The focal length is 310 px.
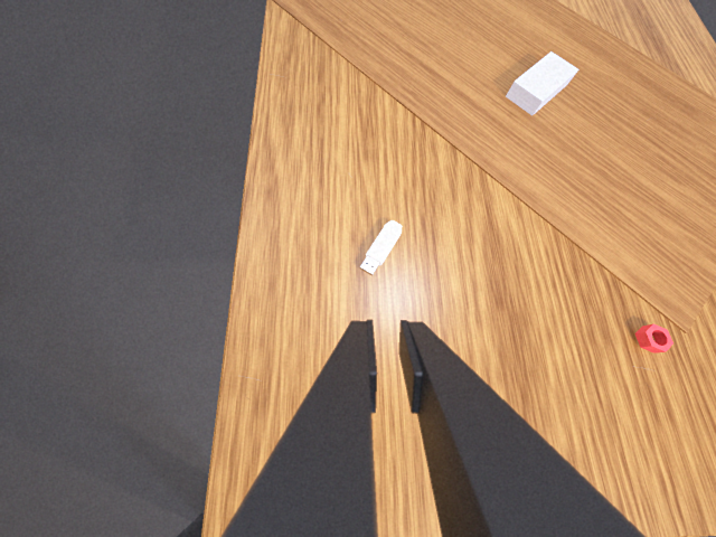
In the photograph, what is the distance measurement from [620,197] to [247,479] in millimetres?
403

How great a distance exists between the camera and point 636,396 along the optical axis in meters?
0.242

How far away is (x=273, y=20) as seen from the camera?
14.51 inches

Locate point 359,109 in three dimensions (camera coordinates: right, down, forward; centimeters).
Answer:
(0.2, -16.7, 32.8)

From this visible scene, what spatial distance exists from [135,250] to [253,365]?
0.982 m

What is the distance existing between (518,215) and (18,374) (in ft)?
4.066

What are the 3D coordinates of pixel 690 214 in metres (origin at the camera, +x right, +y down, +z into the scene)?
(0.324, -0.053, 0.305)

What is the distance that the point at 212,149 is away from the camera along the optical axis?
1.136 m

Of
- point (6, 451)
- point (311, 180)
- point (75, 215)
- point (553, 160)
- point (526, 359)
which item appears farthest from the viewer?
point (75, 215)

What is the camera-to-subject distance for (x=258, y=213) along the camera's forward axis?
27.8cm

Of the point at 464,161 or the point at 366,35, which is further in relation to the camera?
the point at 366,35

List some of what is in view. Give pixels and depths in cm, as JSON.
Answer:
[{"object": "nut", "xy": [658, 336], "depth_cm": 25.6}, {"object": "block", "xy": [540, 83], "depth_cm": 33.0}, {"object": "plug", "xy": [382, 246], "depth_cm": 26.3}]

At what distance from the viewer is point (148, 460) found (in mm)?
790

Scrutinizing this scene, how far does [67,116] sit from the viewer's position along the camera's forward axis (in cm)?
114.7

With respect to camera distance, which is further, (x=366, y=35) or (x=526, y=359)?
(x=366, y=35)

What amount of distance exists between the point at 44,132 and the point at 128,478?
47.02 inches

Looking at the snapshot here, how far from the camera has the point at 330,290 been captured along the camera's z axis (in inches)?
10.10

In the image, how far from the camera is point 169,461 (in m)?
0.792
